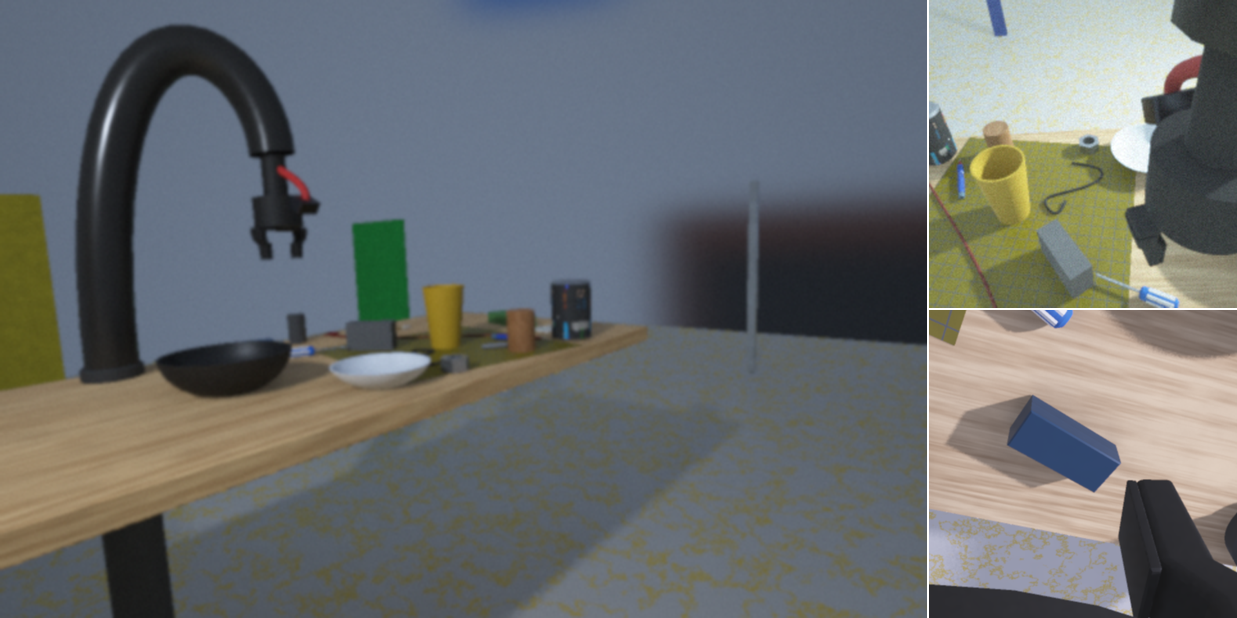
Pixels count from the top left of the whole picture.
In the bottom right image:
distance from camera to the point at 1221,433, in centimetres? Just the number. 29.8
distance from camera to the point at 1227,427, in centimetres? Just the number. 29.5
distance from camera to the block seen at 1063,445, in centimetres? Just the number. 26.0
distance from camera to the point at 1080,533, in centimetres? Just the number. 34.5
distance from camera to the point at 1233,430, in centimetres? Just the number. 29.7
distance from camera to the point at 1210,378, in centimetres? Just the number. 27.2
